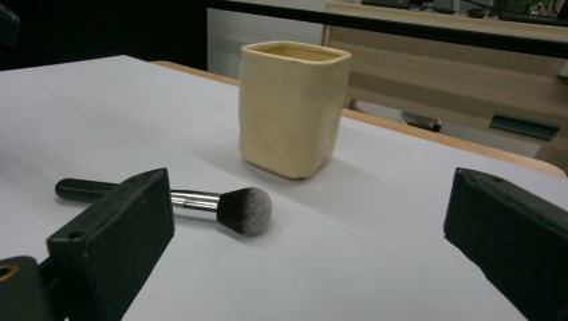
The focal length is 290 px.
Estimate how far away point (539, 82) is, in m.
1.079
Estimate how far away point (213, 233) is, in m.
0.207
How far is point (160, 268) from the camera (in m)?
0.178
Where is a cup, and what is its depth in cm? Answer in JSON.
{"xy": [295, 72], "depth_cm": 21.8}
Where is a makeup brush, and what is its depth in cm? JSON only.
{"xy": [241, 206], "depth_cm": 20.1}
